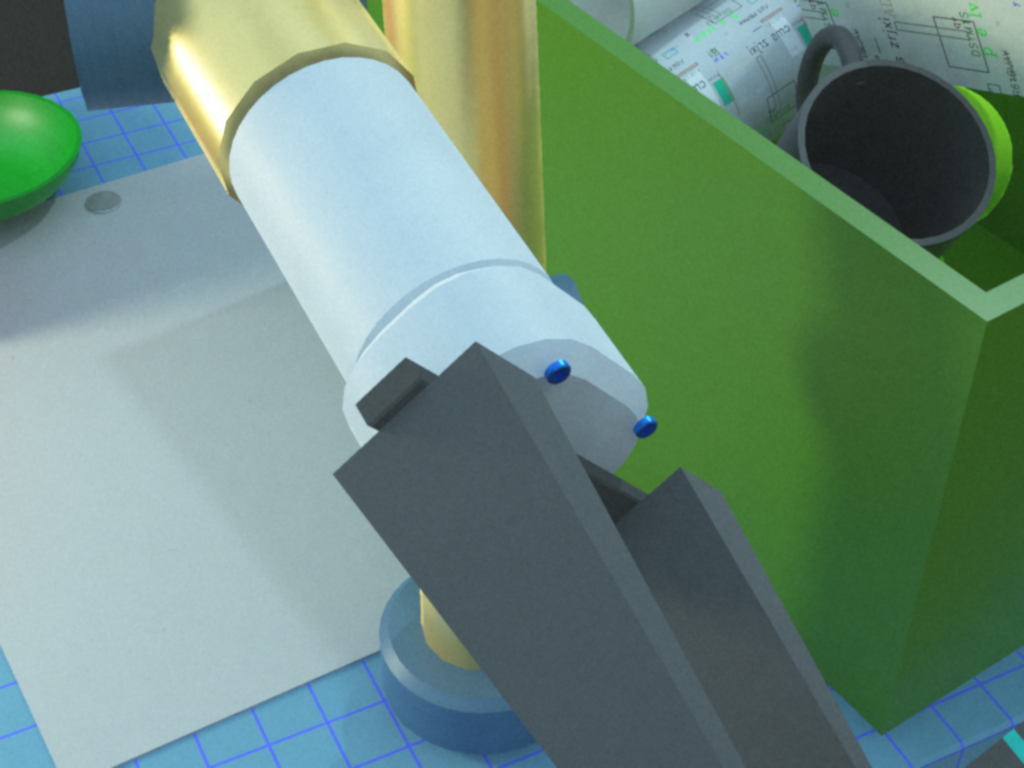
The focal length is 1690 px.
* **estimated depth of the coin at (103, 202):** 96 cm
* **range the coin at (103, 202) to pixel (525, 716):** 75 cm
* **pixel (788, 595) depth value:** 71 cm
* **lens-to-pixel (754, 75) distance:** 79 cm
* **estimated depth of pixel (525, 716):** 26 cm
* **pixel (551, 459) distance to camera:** 27 cm
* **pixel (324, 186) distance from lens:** 34 cm
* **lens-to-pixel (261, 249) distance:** 93 cm
